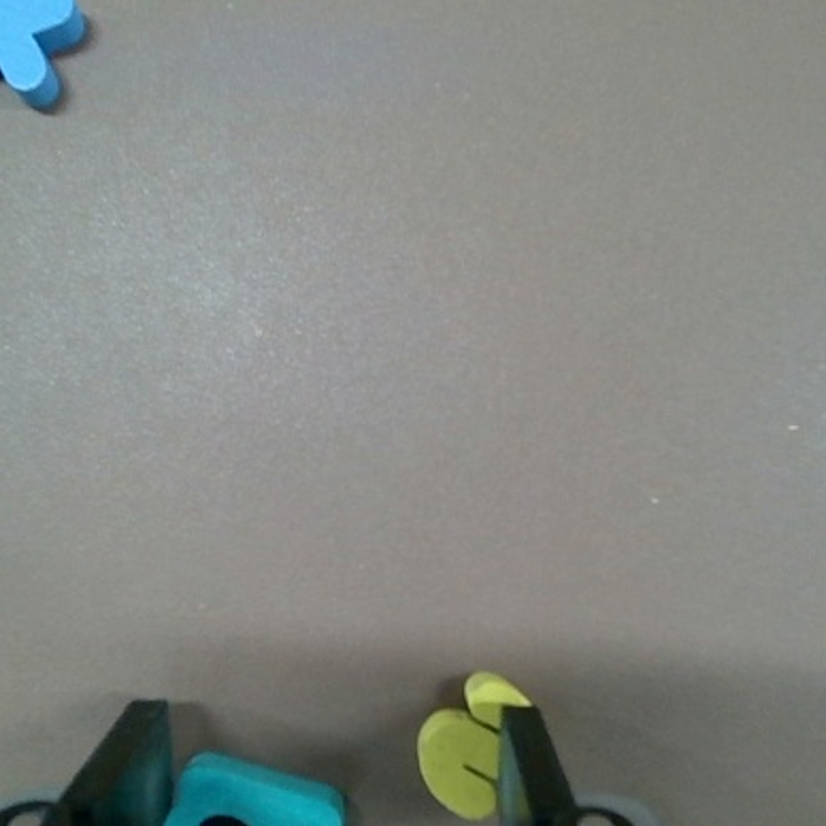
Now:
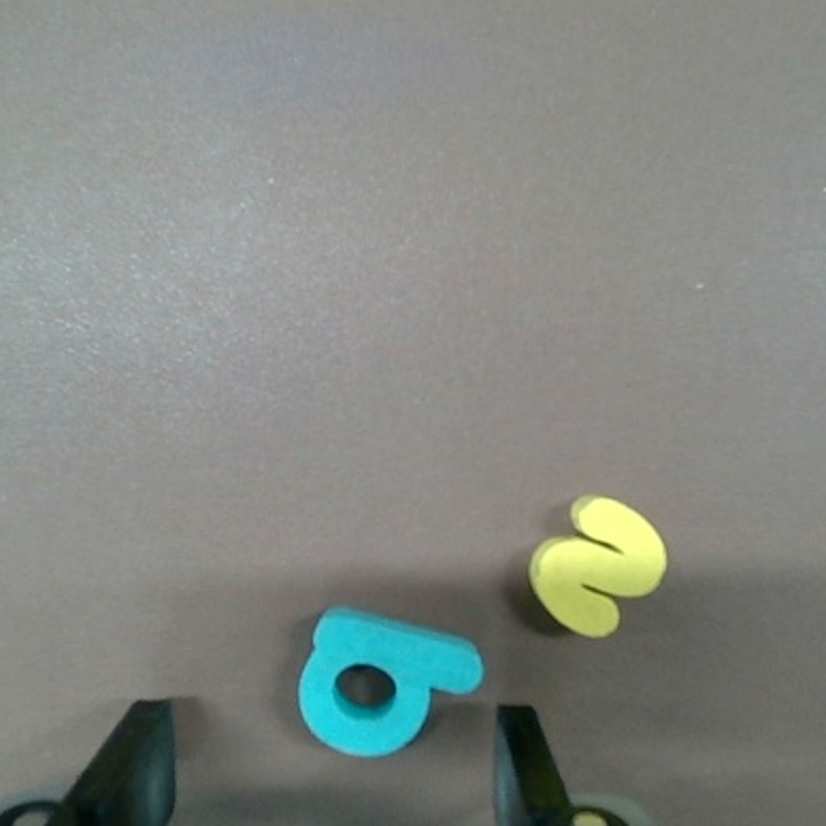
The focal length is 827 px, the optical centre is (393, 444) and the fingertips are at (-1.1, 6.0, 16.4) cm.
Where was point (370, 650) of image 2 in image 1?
[232, 801]
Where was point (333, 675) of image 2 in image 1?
out of view
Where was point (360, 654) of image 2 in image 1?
[222, 806]
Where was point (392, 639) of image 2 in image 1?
[255, 791]
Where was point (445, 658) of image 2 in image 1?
[308, 812]
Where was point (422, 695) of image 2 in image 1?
out of view
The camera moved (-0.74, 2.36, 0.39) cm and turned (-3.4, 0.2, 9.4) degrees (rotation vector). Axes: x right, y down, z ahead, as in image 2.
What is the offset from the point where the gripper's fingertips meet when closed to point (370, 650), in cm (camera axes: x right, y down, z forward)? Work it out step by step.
Same point in image 1: (232, 801)
Lens distortion: small
Corrected for the turn = (232, 801) rotated by (3.4, -0.2, -9.4) degrees = (288, 766)
Shift in y = 766 - 650 = 116 px
Pixels from centre = 766 - 444 = 322 px
Depth = (focal length * move down - pixels from centre * move ahead) / shift = (827 * 2.36 - 322 * 0.39) / 116 = (1951.72 - 125.58) / 116 = 1826.14 / 116 = 15.7 cm
Right of the camera = (x - centre x) * depth / focal length = (370 - 393) * 15.7 / 827 = -0.4 cm
Down from the camera = (y - centre y) * depth / focal length = (650 - 444) * 15.7 / 827 = 3.9 cm
From the fingertips = (right, down, depth) - fingertips = (-0.4, 3.9, 15.7) - (-1.1, 6.0, 16.4) = (0.7, -2.1, -0.7) cm
If I closed now, would that point be between the fingertips? no
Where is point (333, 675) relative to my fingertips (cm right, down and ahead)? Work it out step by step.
Same point in image 1: out of view, so can't triangulate
Depth ≈ 14.9 cm
Right of the camera = (x - centre x) * depth / focal length = (333 - 393) * 14.9 / 827 = -1.1 cm
Down from the camera = (y - centre y) * depth / focal length = (675 - 444) * 14.9 / 827 = 4.2 cm
From the fingertips = (right, down, depth) - fingertips = (-1.1, 4.2, 14.9) - (-1.1, 6.0, 16.4) = (0.0, -1.8, -1.5) cm
If I closed now, would that point be between the fingertips? no
